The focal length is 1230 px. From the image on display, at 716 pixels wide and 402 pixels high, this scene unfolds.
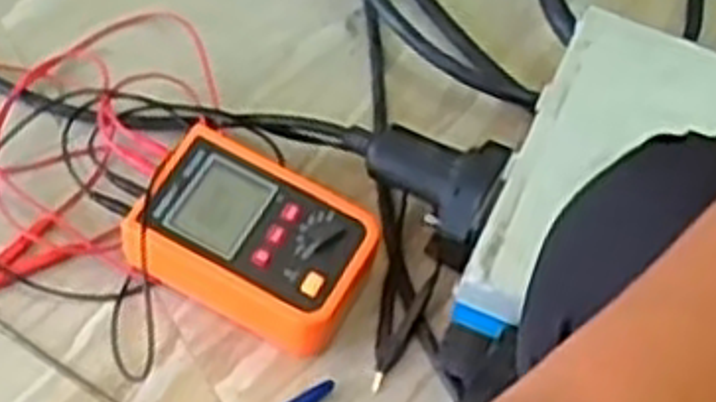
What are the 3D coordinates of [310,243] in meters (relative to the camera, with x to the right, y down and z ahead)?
(-0.033, 0.030, 0.861)

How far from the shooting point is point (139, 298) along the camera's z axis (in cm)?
89.9

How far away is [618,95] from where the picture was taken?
80.2 cm

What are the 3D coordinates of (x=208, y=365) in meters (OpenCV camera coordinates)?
(-0.105, 0.116, 0.865)

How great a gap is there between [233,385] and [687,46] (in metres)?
0.390

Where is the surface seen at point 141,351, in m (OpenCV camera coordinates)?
(-0.153, 0.107, 0.872)

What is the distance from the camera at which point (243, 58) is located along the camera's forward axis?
3.332ft

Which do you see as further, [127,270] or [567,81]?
[127,270]

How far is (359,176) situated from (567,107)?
20.7 cm

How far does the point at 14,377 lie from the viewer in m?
0.882

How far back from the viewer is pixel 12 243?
35.77 inches

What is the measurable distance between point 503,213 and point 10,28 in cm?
48.4

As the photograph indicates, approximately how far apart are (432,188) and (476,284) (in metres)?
0.148

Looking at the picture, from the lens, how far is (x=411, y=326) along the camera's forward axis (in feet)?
2.930

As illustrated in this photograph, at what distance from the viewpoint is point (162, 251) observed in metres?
0.866

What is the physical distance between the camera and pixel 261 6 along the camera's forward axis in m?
1.039

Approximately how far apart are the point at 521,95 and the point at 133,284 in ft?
1.108

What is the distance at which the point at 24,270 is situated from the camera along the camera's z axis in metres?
0.905
